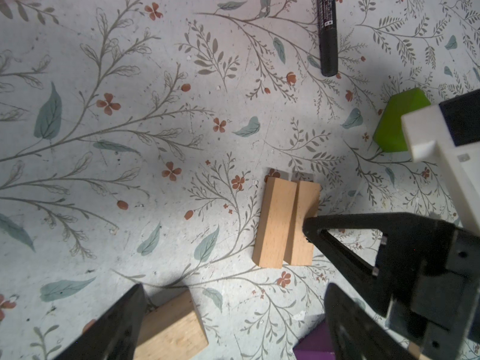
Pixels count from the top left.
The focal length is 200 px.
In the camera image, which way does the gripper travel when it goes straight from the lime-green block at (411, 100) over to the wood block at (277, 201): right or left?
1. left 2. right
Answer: 1. left
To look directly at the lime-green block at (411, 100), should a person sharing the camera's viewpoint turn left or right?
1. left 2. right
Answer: 2. right
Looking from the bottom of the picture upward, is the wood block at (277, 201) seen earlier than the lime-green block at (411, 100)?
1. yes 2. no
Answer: 1. yes
